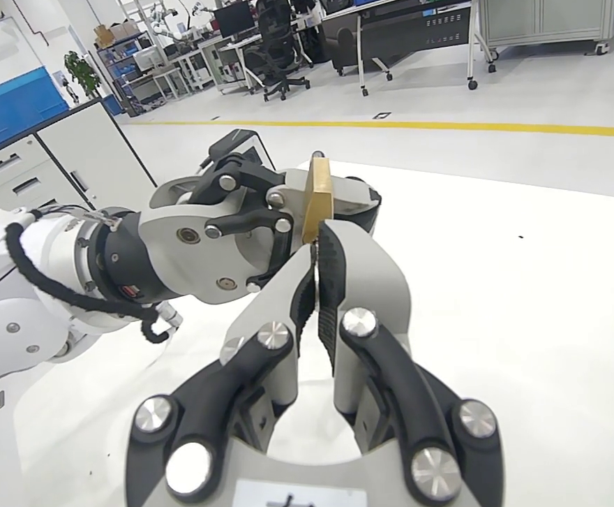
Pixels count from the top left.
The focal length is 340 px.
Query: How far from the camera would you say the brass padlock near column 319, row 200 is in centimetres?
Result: 14cm
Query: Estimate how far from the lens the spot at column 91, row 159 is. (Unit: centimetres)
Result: 191cm
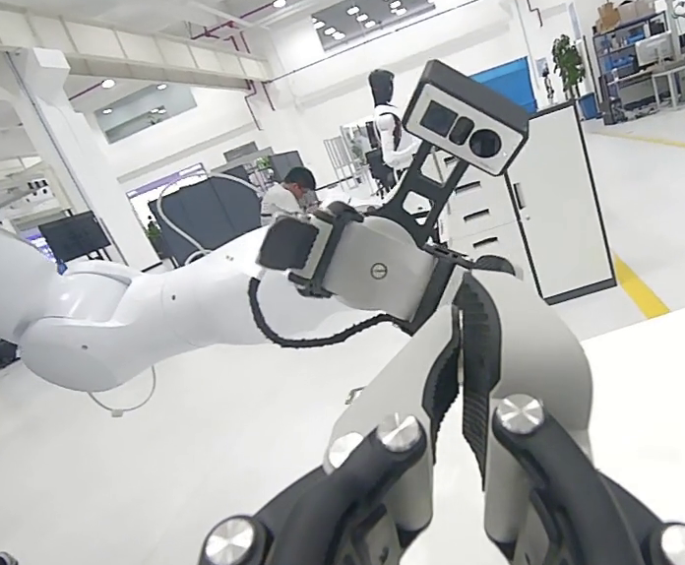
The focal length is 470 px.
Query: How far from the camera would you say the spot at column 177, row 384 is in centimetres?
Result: 379cm
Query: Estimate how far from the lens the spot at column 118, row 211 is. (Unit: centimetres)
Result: 551cm
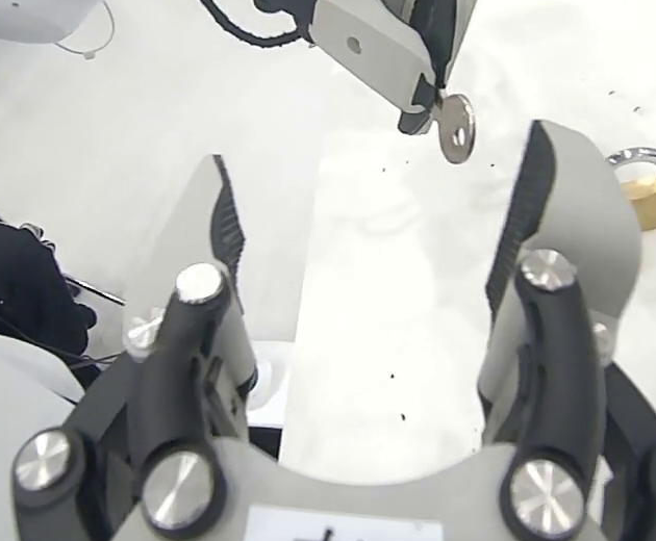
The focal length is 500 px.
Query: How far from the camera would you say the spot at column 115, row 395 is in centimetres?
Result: 8cm
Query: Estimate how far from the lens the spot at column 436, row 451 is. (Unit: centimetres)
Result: 28cm
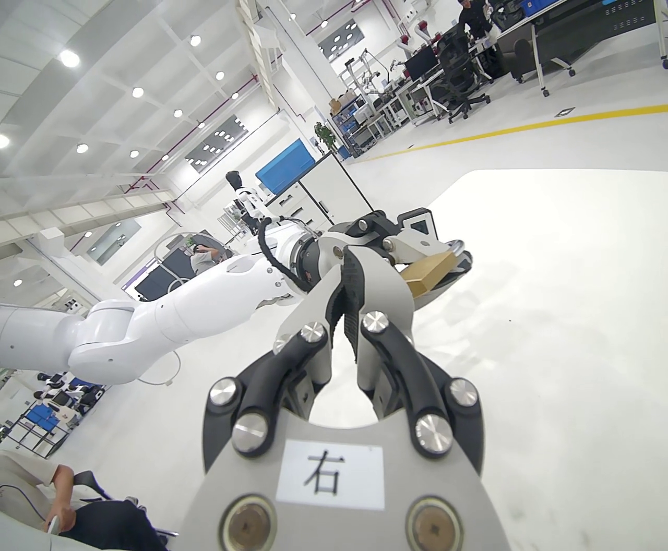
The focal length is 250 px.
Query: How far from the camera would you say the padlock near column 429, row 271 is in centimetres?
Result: 15cm
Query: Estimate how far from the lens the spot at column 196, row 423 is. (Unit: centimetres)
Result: 213cm
